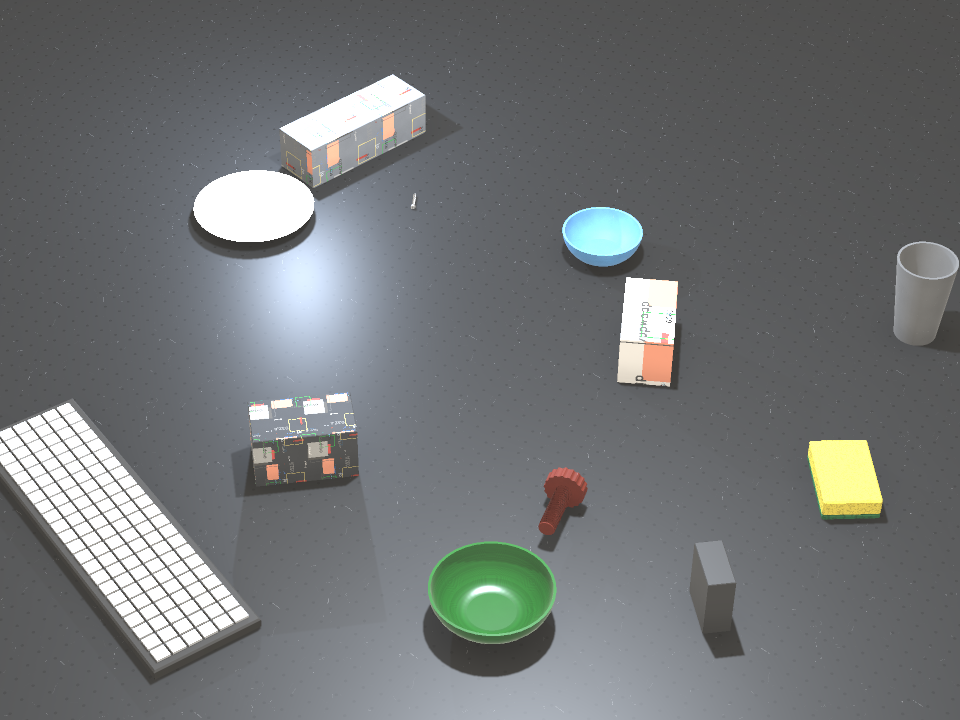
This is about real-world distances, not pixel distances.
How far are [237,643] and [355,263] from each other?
66.3cm

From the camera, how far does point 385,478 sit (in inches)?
96.38

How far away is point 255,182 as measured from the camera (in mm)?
2866

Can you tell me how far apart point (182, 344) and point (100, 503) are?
30.4 centimetres

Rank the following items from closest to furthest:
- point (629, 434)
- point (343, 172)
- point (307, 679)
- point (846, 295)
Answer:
1. point (307, 679)
2. point (629, 434)
3. point (846, 295)
4. point (343, 172)

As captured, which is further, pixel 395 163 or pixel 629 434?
pixel 395 163

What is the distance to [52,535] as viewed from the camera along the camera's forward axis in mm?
2354

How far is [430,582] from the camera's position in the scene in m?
2.267

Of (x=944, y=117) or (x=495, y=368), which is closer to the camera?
(x=495, y=368)

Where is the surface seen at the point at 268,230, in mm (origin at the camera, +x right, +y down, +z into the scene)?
(-280, -171, 2797)

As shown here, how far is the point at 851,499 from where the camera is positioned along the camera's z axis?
238.9 cm

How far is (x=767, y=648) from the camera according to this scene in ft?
7.403

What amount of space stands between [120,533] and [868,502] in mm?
840

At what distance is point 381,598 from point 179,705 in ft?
0.833

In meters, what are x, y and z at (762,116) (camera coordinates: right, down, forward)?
(0.403, -0.347, 3.018)

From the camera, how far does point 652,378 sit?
256.8cm

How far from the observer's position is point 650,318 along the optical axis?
8.411 feet

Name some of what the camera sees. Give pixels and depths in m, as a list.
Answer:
- keyboard (120,540): 2.345 m
